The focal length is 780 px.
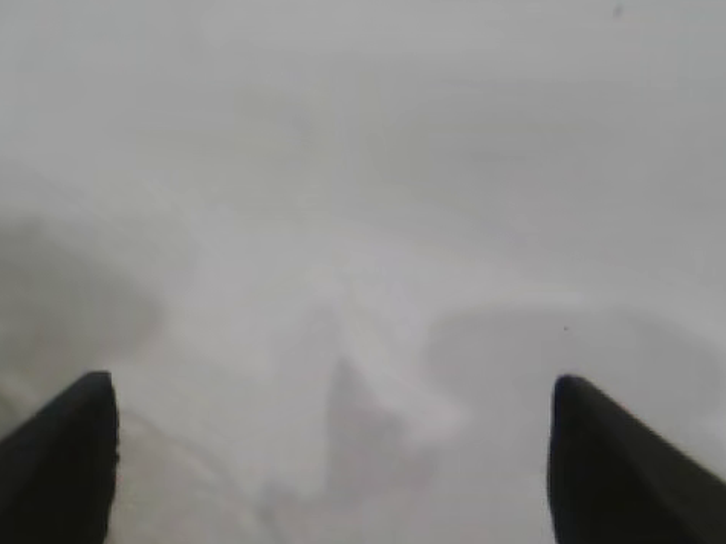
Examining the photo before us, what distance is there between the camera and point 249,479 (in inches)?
11.56

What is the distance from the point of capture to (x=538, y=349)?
0.28m

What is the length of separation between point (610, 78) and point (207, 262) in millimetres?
177

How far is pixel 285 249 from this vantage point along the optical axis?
1.033ft

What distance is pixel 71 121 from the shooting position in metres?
0.36

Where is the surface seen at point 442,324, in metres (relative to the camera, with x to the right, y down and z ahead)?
(0.029, 0.019, 0.291)

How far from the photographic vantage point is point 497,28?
1.093 feet

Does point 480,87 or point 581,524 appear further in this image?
point 480,87

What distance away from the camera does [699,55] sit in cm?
30.6

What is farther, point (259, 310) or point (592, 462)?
point (259, 310)

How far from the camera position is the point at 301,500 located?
0.29 m

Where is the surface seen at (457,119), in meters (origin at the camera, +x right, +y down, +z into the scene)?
(0.038, -0.061, 0.315)

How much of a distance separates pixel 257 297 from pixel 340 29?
5.03 inches

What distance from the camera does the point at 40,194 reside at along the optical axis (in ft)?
1.16

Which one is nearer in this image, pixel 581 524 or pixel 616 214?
pixel 581 524

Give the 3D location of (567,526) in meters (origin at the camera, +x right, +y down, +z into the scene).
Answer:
(0.029, 0.036, 0.116)

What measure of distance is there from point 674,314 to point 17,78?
0.32m

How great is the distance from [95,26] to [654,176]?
27.3 cm

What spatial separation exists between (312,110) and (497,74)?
7.8 cm

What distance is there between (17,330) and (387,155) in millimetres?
175

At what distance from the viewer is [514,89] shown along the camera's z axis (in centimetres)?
31.4
